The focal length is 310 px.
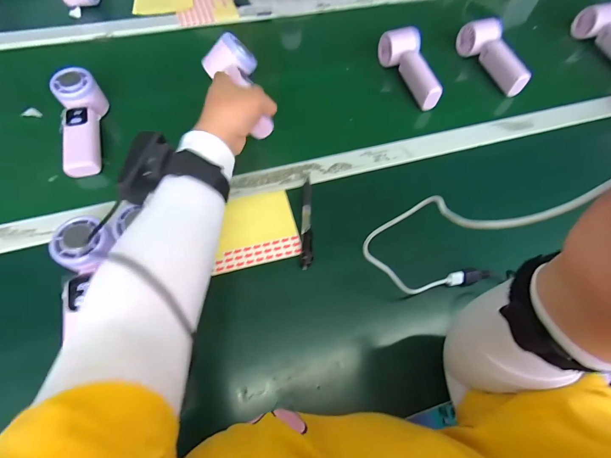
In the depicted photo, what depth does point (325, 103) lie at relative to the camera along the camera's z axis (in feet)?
2.784

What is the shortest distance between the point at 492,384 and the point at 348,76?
2.539 ft

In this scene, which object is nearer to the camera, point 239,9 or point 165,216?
point 165,216

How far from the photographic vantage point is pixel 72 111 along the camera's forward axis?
446 mm

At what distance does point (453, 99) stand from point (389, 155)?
30.6cm

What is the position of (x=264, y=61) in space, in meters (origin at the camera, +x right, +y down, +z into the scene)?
(-0.107, -0.438, 0.808)

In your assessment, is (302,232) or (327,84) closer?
(302,232)

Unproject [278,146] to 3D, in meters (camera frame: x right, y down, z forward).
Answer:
(-0.078, -0.240, 0.905)

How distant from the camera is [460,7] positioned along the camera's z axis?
968 mm

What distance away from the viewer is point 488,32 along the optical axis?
58.0 cm

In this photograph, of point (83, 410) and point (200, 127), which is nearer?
point (83, 410)

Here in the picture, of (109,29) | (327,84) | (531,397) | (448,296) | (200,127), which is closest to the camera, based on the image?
(531,397)

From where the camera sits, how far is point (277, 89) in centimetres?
85.3

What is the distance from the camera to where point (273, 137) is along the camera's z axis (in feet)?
2.943

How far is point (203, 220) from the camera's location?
11.08 inches

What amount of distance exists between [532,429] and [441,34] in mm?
1037

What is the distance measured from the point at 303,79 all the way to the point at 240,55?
0.468 metres

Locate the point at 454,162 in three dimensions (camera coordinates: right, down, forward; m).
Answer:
(0.226, -0.100, 0.468)

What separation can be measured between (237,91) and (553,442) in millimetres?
384

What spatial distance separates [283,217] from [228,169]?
11.5 centimetres

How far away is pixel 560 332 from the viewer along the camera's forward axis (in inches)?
6.22

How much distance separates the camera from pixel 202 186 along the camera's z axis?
0.284 m

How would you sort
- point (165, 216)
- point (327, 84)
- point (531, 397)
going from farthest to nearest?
1. point (327, 84)
2. point (165, 216)
3. point (531, 397)
